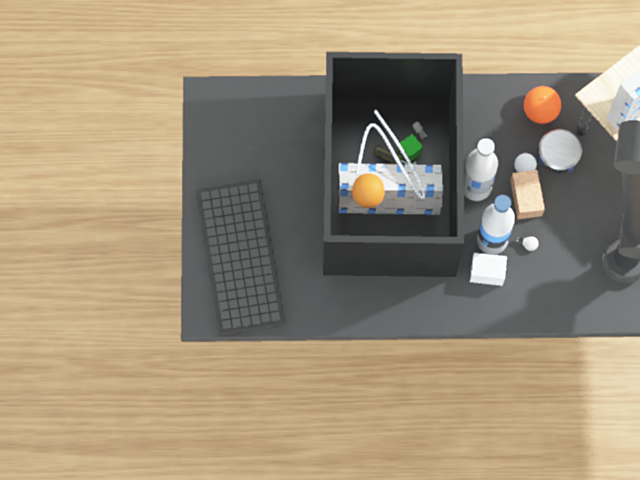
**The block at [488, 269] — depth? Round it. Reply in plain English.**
Maybe 388 cm.

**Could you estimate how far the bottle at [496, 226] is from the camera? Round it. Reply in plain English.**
Roughly 380 cm from the viewpoint.

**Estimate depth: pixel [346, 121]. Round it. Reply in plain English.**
Its depth is about 402 cm.

